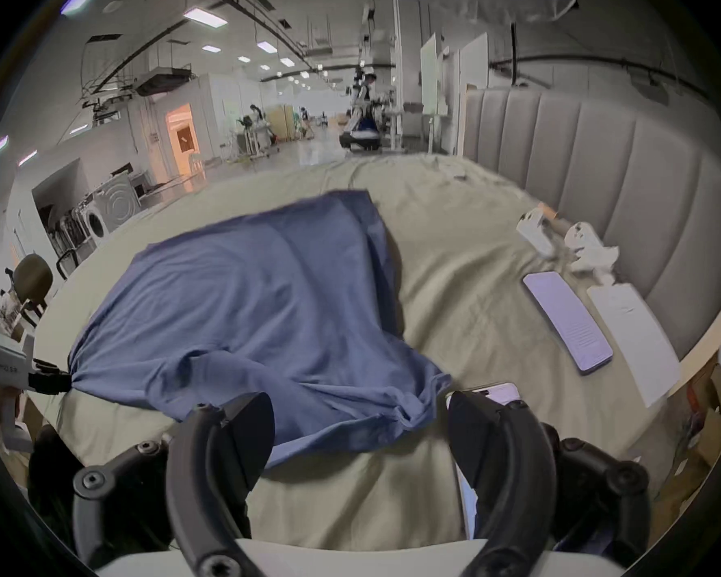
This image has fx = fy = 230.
Operator: whats closer to the camera the surface at (382,244) or the surface at (300,302)
Robot: The surface at (300,302).
Operator: Tell me the distance between the camera and the surface at (413,270).
Robot: Roughly 30.7 cm.
Operator: the depth at the surface at (250,339)?
Robot: Roughly 23.5 cm.
Operator: From where this photo was taken, how far away is the surface at (191,218)?
Robot: Roughly 57.3 cm.
Operator: What's the depth of the surface at (311,490) in this frame?
Robot: Roughly 12.5 cm.
Operator: Give the depth of the surface at (540,315) relative to the camera.
Robot: Roughly 23.0 cm.
Operator: So how far is the surface at (311,490) from the surface at (250,339)?
Robot: Roughly 16.8 cm.
